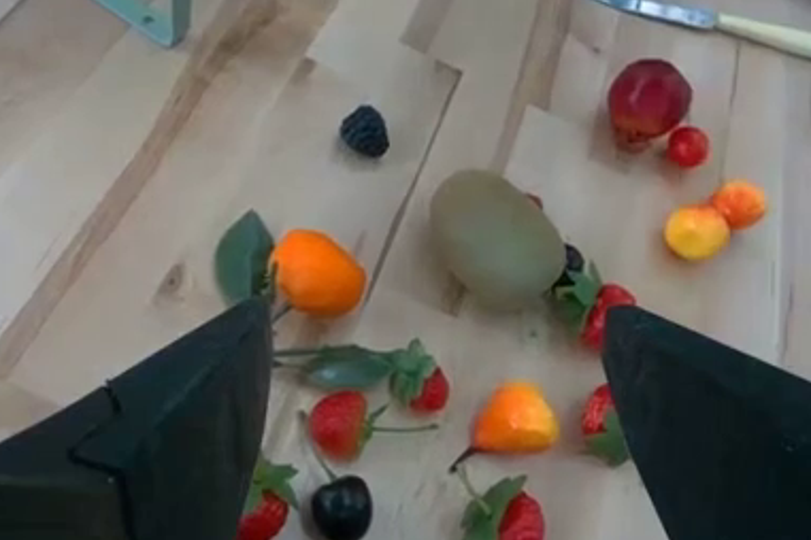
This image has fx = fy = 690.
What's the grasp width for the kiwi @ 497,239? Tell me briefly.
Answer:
It's about 7.1 cm across.
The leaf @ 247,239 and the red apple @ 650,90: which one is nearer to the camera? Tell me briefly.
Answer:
The leaf is closer to the camera.
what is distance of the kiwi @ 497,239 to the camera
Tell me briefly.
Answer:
It's about 31.8 cm away.
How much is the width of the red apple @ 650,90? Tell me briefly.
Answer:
My estimate is 5.0 cm.
